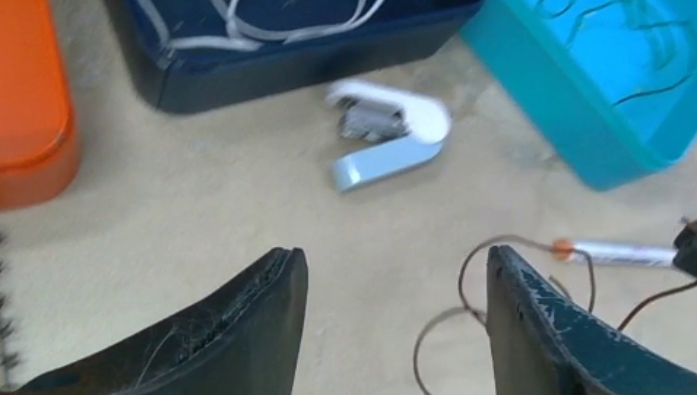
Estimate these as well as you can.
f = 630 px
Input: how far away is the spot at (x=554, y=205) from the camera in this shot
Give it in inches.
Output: ~15.0 inches.
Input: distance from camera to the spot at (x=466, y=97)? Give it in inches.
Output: ~14.9 inches.
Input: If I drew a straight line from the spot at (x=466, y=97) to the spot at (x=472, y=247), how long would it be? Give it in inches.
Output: ~3.7 inches.
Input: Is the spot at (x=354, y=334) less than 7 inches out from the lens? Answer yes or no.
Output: No.
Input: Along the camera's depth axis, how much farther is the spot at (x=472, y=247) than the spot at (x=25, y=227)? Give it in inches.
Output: ~2.8 inches.
